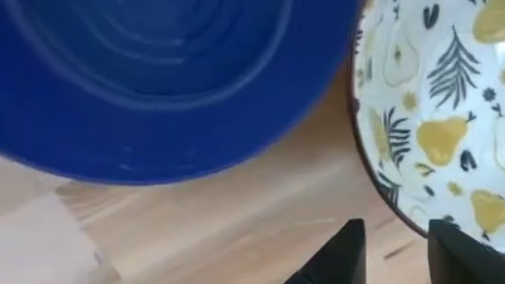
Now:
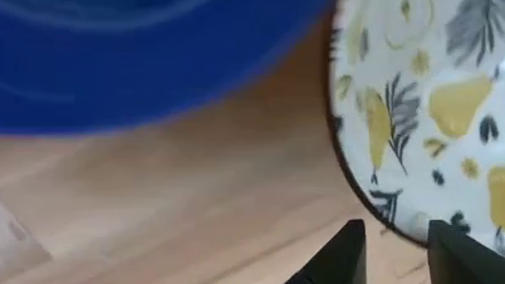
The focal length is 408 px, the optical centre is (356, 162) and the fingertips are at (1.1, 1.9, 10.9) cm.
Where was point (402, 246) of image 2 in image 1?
[408, 269]
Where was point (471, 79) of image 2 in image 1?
[450, 121]
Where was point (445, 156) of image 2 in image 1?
[433, 177]
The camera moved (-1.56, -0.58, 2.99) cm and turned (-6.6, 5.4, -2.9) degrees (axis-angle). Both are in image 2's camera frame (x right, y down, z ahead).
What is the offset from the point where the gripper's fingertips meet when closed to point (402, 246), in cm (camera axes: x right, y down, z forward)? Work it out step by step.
In image 1: (408, 269)
Lens distortion: small
Without the rotation = (408, 269) rotated by (6.6, -5.4, 2.9) degrees = (364, 221)
Parallax in x = 364 - 402 = -38 px
Pixels from centre = 364 - 356 = 8 px
Depth = (focal length * move right - pixels from centre * move ahead) / parallax = (408 * (-1.56) - 8 * 2.99) / (-38) = (-636.48 - 23.92) / (-38) = -660.4 / (-38) = 17.4 cm
Right of the camera = (x - centre x) * depth / focal length = (402 - 356) * 17.4 / 408 = 2.0 cm
Down from the camera = (y - centre y) * depth / focal length = (246 - 162) * 17.4 / 408 = 3.6 cm
Offset = (right, down, depth) - fingertips = (2.0, 3.6, 17.4) - (1.1, 1.9, 10.9) = (0.9, 1.7, 6.5) cm
If I closed now, would that point be between the fingertips? no
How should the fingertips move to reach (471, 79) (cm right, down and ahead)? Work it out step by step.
In image 1: (450, 121)
Lens distortion: small
Without the rotation = (450, 121) rotated by (6.6, -5.4, 2.9) degrees = (415, 78)
Parallax in x = 415 - 471 = -56 px
Pixels from centre = 415 - 356 = 59 px
Depth = (focal length * move right - pixels from centre * move ahead) / parallax = (408 * (-1.56) - 59 * 2.99) / (-56) = (-636.48 - 176.41) / (-56) = -812.89 / (-56) = 14.5 cm
Right of the camera = (x - centre x) * depth / focal length = (471 - 356) * 14.5 / 408 = 4.1 cm
Down from the camera = (y - centre y) * depth / focal length = (79 - 162) * 14.5 / 408 = -2.9 cm
Offset = (right, down, depth) - fingertips = (4.1, -2.9, 14.5) - (1.1, 1.9, 10.9) = (3.0, -4.8, 3.6) cm
If I closed now, would that point be between the fingertips? no
